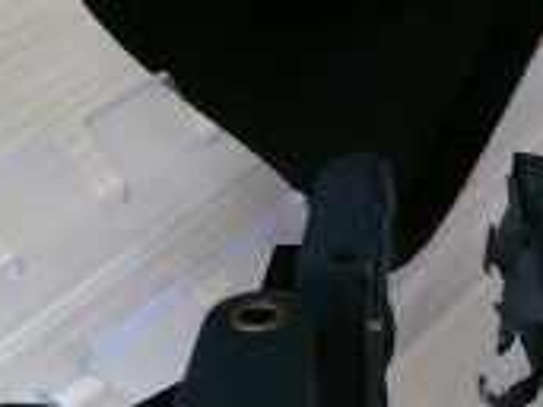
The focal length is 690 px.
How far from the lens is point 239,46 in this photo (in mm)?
189

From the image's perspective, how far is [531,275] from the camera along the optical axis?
0.087 metres

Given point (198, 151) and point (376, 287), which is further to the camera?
point (198, 151)

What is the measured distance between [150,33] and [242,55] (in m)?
0.033

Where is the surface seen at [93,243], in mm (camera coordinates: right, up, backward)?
(-58, -13, -245)

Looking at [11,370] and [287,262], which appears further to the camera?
[11,370]

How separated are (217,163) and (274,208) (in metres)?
0.027

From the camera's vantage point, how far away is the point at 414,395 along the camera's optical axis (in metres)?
0.220

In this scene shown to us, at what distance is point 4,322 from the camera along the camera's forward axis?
241 millimetres

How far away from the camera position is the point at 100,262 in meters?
0.254

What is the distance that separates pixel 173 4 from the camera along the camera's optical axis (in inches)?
7.77

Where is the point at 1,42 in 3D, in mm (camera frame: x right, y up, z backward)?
(-123, 75, -343)

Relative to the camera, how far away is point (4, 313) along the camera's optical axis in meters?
0.238

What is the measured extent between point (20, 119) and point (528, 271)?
0.268m

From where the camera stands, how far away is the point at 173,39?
205 millimetres

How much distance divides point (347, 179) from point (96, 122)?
0.131 m

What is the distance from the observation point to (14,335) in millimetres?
248

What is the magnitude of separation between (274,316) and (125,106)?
6.00 inches

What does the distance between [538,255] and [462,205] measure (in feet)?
0.568

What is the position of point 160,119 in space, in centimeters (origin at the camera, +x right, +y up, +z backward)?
(-3.4, 2.7, -22.9)
